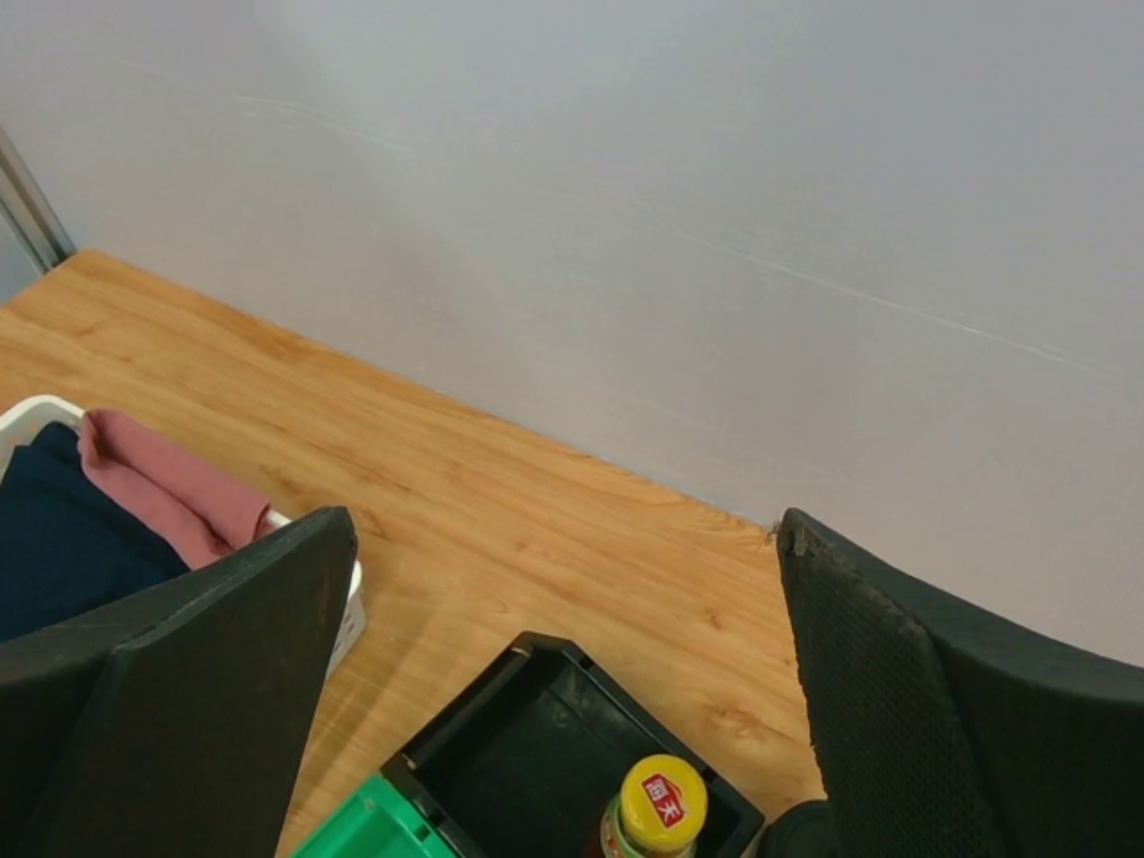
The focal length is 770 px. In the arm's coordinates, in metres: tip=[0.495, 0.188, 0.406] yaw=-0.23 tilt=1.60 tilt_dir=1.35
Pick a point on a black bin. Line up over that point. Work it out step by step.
Black bin: pixel (517, 751)
Where the gripper would land: below the picture
Offset right in the picture ≈ -0.020 m
Offset up in the picture ≈ 0.084 m
Picture right, in the arm's axes = (cos(yaw), sin(yaw)) = (cos(-0.23), sin(-0.23)) = (0.974, -0.228)
Picture up, in the arm's axes = (-sin(yaw), cos(yaw)) = (0.228, 0.974)
Move = offset right × picture right + offset up × picture up = -0.020 × (0.974, -0.228) + 0.084 × (0.228, 0.974) = (0.000, 0.086) m
Target = tip + move = (0.495, 0.188) + (0.000, 0.086) = (0.495, 0.274) m
Distance to move = √(0.000² + 0.086²) = 0.086 m
Already lined up (within 0.02 m)? 0.086 ≥ 0.02, so no
